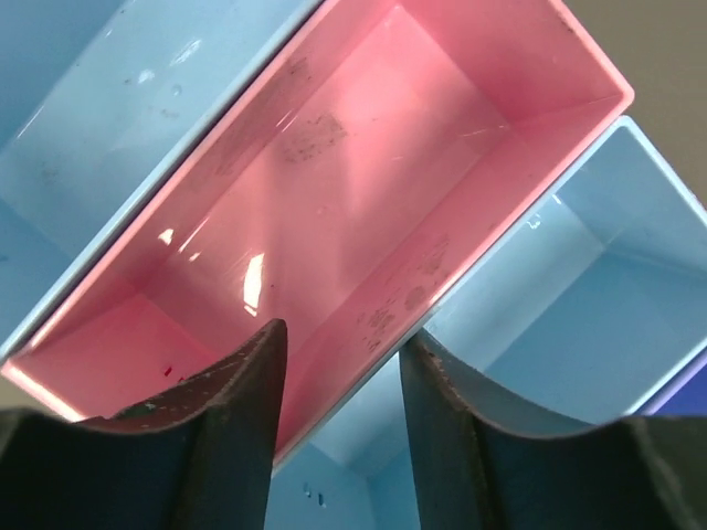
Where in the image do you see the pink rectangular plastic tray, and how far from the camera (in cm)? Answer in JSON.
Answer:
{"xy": [365, 199], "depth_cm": 18.8}

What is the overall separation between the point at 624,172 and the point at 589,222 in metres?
0.054

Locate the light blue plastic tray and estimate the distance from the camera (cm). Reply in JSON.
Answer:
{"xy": [574, 287], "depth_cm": 20.3}

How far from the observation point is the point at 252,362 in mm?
102

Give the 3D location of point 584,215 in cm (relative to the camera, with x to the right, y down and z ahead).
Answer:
(10.4, -2.4, 19.3)

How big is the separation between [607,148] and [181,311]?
0.564 feet

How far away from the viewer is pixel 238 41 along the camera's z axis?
0.165 m

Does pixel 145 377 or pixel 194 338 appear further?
pixel 194 338

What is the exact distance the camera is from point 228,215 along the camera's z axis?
180 millimetres

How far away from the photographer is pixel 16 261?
162 millimetres

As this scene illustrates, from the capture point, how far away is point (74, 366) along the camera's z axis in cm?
12.4

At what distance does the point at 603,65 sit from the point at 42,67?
0.179 m

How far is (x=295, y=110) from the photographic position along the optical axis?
174mm

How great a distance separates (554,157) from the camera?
127 mm

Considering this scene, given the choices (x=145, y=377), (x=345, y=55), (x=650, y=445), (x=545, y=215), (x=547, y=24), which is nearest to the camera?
(x=650, y=445)

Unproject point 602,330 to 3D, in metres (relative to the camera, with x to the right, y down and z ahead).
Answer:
(0.102, 0.025, 0.175)

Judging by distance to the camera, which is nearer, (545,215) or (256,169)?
(256,169)

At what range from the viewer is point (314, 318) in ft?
0.629

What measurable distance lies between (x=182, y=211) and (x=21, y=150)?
81mm
